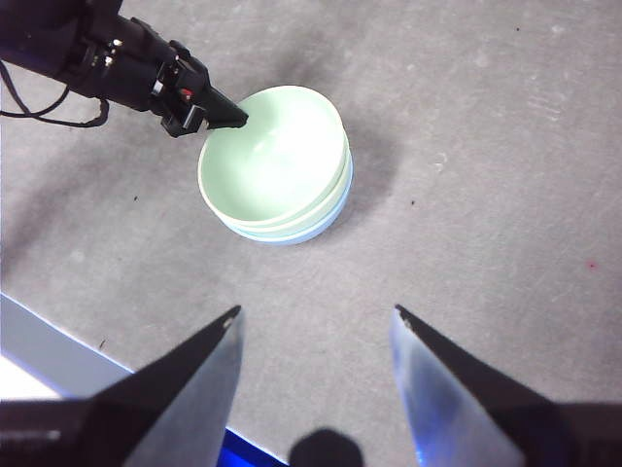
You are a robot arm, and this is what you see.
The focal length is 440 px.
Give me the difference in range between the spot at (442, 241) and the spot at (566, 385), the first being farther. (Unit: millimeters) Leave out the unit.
62
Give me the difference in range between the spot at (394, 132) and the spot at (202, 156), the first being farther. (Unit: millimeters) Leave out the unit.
65
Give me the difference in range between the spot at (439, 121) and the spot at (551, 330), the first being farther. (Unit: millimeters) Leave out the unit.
93
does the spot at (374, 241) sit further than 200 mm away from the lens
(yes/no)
yes
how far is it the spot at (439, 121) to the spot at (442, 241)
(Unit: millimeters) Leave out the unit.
132
